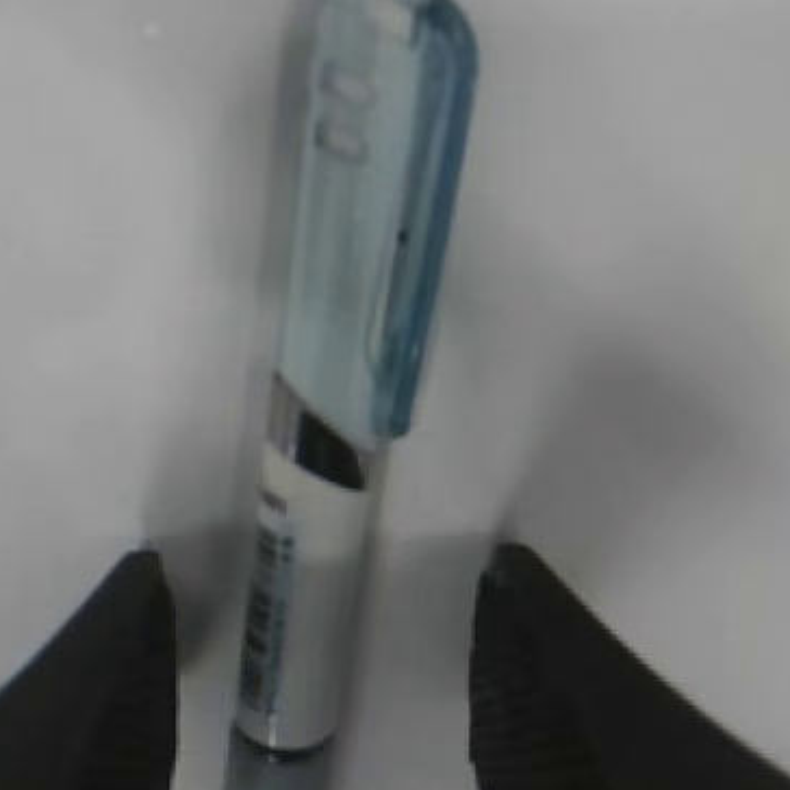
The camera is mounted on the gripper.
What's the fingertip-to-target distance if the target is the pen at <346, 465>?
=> 0.020 meters
